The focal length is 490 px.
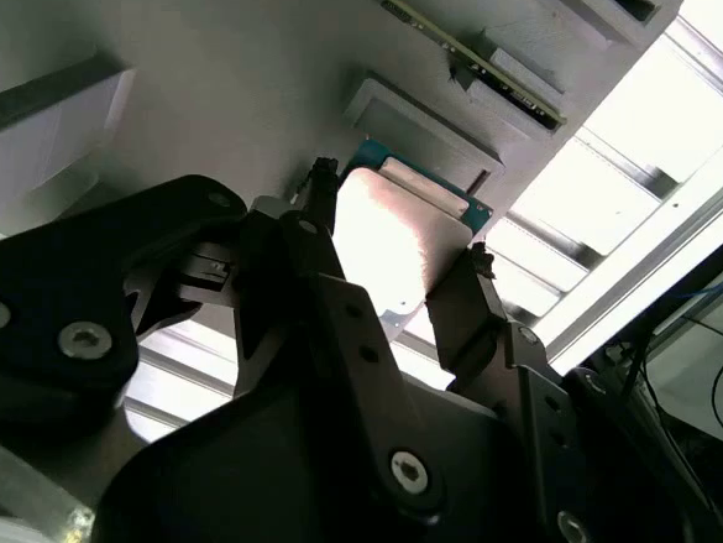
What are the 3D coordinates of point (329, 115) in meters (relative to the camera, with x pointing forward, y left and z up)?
(0.172, 0.011, 0.055)

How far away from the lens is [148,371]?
0.831 ft

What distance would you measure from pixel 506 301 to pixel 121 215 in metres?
0.178

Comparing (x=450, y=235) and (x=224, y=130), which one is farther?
(x=224, y=130)

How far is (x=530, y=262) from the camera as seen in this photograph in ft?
0.702

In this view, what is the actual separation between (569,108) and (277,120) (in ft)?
0.335

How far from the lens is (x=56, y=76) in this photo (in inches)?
5.48

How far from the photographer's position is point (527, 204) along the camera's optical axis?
19.9cm

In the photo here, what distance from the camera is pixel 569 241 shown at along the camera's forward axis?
0.685ft

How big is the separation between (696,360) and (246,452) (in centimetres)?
141.9

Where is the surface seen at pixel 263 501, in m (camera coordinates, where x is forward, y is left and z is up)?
(0.059, 0.012, -0.028)

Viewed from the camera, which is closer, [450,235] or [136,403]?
[450,235]

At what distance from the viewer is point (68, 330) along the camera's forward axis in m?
0.064

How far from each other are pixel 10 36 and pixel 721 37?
23.8cm

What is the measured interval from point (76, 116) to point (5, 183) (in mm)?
33

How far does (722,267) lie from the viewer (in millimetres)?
942

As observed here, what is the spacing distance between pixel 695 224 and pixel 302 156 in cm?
16.3

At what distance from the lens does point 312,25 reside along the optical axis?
0.512 ft

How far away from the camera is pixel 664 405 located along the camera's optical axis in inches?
51.02

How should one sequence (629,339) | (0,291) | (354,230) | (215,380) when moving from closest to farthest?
1. (0,291)
2. (354,230)
3. (215,380)
4. (629,339)

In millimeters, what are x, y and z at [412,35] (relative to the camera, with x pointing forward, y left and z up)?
(157, -16, 76)

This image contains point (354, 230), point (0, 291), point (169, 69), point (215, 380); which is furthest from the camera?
point (215, 380)

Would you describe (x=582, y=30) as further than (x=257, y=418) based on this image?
Yes
